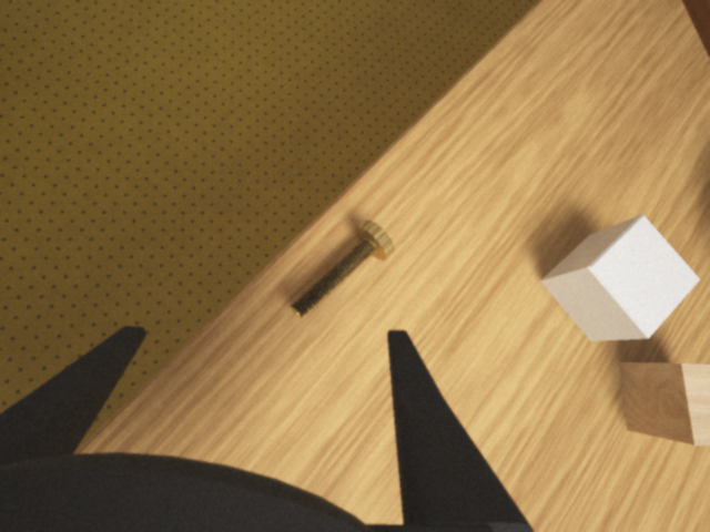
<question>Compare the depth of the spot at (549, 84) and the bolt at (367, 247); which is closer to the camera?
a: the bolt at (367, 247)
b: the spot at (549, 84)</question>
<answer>a</answer>
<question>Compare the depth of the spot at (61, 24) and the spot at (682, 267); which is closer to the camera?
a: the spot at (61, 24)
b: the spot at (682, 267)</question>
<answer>b</answer>
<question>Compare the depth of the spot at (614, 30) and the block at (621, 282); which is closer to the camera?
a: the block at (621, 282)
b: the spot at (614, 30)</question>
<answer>a</answer>
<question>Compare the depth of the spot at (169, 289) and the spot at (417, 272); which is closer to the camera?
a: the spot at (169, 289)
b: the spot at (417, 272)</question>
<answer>b</answer>
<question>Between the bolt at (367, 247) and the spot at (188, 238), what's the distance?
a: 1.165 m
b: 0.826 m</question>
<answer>b</answer>
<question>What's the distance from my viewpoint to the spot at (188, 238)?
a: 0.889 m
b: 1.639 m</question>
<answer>a</answer>
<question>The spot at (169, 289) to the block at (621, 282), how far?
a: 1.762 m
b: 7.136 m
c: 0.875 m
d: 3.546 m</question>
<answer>c</answer>
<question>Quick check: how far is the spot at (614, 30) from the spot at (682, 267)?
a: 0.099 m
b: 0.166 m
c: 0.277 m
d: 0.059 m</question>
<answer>b</answer>
